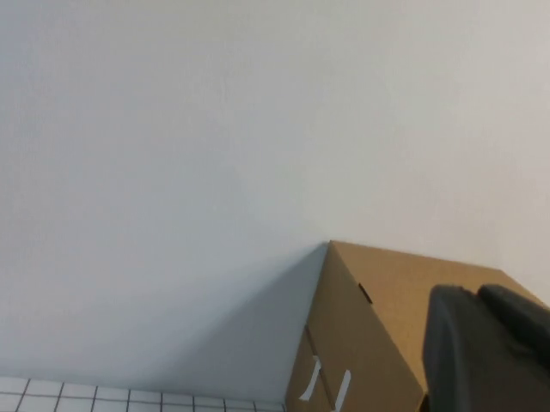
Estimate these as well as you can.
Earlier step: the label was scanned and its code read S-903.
**Question:** Depth estimate for the plain pale wall @ [215, 129], please. Give it in inches. Reply in plain English.
**Answer:** It's roughly 25.5 in from the lens.

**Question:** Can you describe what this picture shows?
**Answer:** A brown box stands against a plain pale wall, with a white grid along the bottom left and a dark, blurry gripper at the right edge.

**Question:** What's the spatial distance between the plain pale wall @ [215, 129] and pixel [345, 283] in inches? Reply in plain English.
**Answer:** Straight line: 10.0 in.

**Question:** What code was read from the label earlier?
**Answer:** S-903

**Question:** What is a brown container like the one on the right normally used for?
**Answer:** Storing or shipping things

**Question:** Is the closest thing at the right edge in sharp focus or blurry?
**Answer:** Blurry

